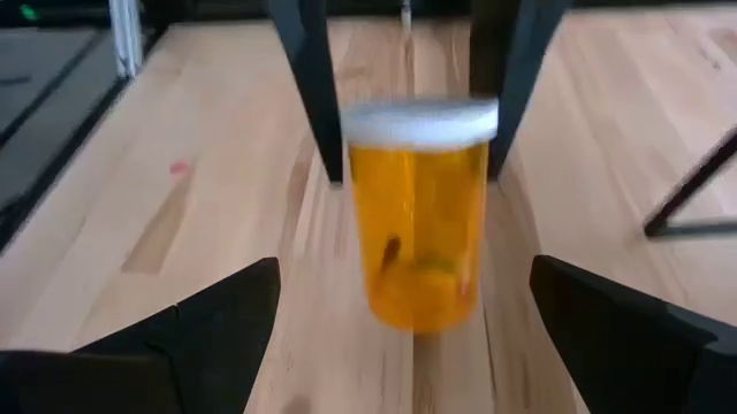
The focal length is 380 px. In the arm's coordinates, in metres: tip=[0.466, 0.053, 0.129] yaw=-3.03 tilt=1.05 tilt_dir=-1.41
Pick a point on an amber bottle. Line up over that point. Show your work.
Amber bottle: at (419, 213)
Going straight down, the gripper lands at: (412, 317)
Error right in the picture ≈ 0.003 m
Error up in the picture ≈ 0.021 m
Picture right, in the arm's axes = (cos(yaw), sin(yaw)) = (cos(-3.03), sin(-3.03)) = (-0.994, -0.111)
Picture up, in the arm's axes = (-sin(yaw), cos(yaw)) = (0.111, -0.994)
Move = error right × picture right + error up × picture up = 0.003 × (-0.994, -0.111) + 0.021 × (0.111, -0.994) = (-0.001, -0.021) m
New position = tip + move = (0.466, 0.053) + (-0.001, -0.021) = (0.465, 0.032) m
Distance to move = √((-0.001)² + (-0.021)²) = 0.021 m
Lined up before the move (within 0.02 m)? 0.021 ≥ 0.02, so no
